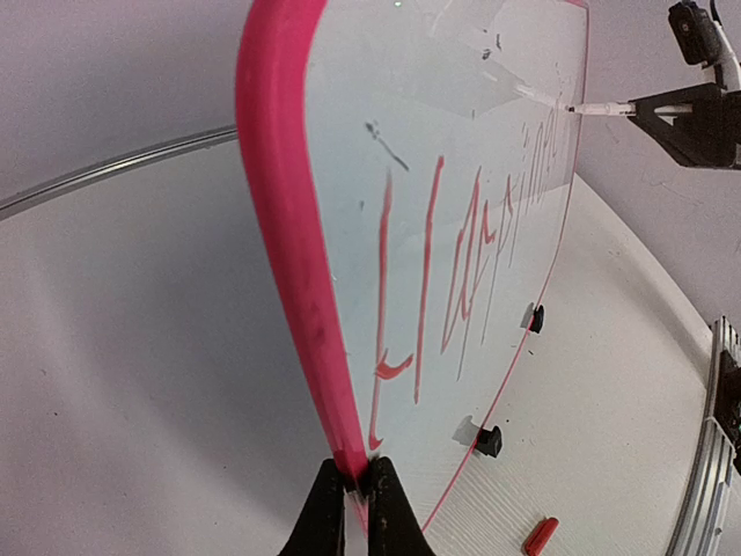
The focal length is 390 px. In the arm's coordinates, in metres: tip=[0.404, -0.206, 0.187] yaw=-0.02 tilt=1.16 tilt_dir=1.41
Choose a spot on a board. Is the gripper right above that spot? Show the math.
Board: at (410, 136)
Going straight down, the gripper lands at: (361, 470)
Gap right in the image ≈ -0.017 m (as if seen from straight overhead; perspective puts the point's pixel right of the landing spot)
Gap up in the image ≈ 0.029 m
Image right, in the arm's axes = (cos(yaw), sin(yaw)) = (cos(-0.02), sin(-0.02)) = (1.000, -0.020)
Image up, in the arm's axes = (-sin(yaw), cos(yaw)) = (0.020, 1.000)
Move = gap right × image right + gap up × image up = -0.017 × (1.000, -0.020) + 0.029 × (0.020, 1.000) = (-0.016, 0.029) m
New position = tip + move = (0.404, -0.206) + (-0.016, 0.029) = (0.388, -0.177) m
Distance to move = √((-0.016)² + 0.029²) = 0.033 m
Lined up (within 0.02 m)? 0.033 ≥ 0.02, so no
